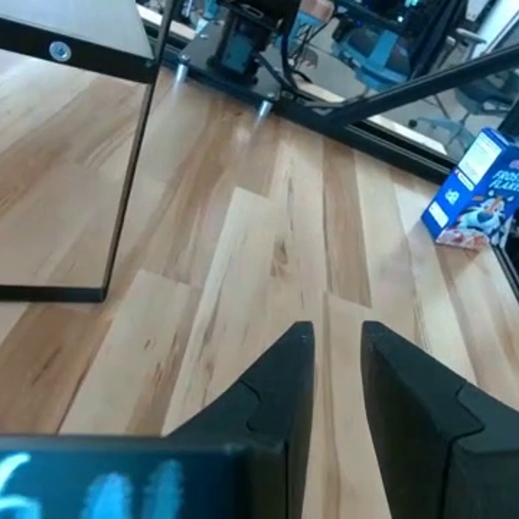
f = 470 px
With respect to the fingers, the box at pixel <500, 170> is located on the right.
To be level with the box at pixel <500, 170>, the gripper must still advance 368 millimeters.
